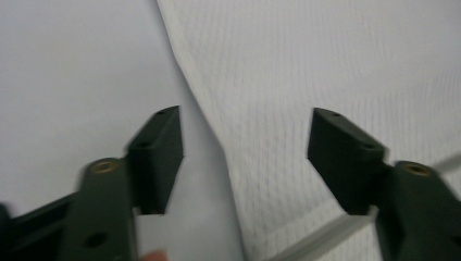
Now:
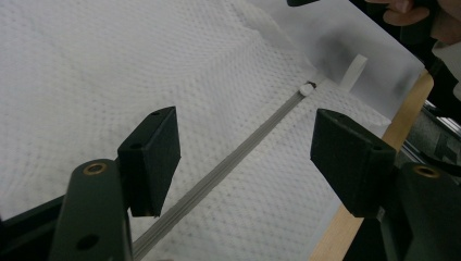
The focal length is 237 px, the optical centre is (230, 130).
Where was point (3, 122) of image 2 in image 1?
[331, 49]
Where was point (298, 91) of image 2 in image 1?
out of view
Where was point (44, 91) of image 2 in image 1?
[351, 37]
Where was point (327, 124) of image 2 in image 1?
on the gripper
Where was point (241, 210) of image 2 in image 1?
out of view
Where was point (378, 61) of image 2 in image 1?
out of view
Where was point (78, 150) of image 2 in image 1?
[377, 86]
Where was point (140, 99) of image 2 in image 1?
[413, 65]
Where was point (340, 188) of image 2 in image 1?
on the gripper
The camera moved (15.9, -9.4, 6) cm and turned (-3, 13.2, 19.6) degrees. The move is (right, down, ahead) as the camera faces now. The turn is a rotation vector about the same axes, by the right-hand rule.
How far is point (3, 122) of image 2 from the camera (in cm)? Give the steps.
In image 1: (331, 49)
Lens distortion: small
With the camera's turn undone = (331, 49) rotated by (3, -13.2, -19.6) degrees = (241, 20)
Parallax in x = 241 − 3 = 238 px
Pixels from centre = 241 − 230 = 11 px
Depth = (focal length × move right − pixels from centre × move ahead) ÷ parallax = (237 × 15.9 − 11 × 6) ÷ 238 = (3768.3 − 66) ÷ 238 = 3702.3 ÷ 238 = 15.6 cm
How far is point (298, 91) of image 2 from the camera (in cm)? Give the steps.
In image 1: out of view, so can't triangulate
Depth ≈ 23.8 cm
